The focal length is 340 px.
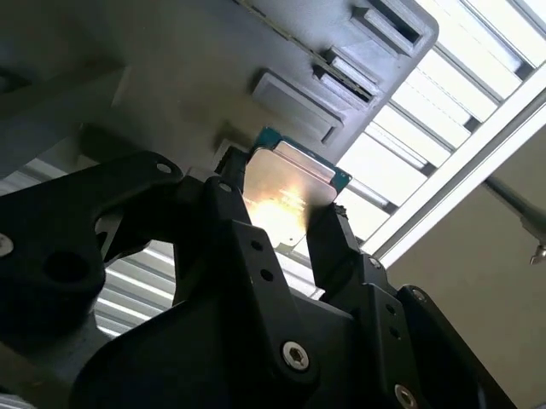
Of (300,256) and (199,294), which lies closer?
(199,294)

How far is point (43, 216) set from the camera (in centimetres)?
6.9

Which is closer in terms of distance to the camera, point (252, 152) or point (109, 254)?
point (109, 254)

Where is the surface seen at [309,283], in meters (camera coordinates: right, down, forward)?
(0.033, 0.071, 0.302)

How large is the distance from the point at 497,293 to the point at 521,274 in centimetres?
12.2

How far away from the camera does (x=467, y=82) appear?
212 mm

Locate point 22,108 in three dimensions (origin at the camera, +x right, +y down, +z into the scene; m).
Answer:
(-0.087, -0.033, 0.116)

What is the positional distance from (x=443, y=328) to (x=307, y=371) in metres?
0.058

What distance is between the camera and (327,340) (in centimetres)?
7.8

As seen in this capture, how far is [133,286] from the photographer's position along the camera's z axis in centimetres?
30.2

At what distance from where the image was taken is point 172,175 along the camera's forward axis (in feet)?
0.357

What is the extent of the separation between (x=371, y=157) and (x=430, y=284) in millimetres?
1324

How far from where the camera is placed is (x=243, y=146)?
225 mm

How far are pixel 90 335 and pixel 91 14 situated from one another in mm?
189

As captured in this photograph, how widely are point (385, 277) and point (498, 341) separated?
6.197 ft

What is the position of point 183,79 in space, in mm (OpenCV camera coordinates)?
(-53, -75, 202)

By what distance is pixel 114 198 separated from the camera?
0.085 metres

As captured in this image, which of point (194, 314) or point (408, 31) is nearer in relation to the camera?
point (194, 314)

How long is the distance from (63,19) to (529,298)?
70.93 inches

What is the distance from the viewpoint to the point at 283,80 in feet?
0.659

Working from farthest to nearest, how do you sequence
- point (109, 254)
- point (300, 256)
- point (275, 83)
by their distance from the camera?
point (300, 256) → point (275, 83) → point (109, 254)

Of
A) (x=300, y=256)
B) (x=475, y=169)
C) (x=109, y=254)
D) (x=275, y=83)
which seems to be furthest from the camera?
(x=300, y=256)

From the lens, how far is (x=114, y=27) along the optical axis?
0.615ft
